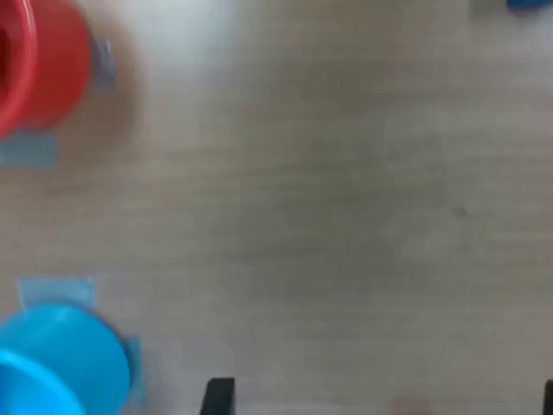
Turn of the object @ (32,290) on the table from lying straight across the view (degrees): 2°
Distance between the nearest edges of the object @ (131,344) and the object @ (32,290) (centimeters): 2.6 centimeters
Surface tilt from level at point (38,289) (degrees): 1°
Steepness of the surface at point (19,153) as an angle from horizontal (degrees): 0°
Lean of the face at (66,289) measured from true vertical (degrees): 90°
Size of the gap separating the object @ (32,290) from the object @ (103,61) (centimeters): 10.5 centimeters
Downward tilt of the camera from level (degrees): 78°
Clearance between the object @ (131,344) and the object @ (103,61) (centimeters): 13.9 centimeters
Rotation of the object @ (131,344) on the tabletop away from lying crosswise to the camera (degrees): 88°
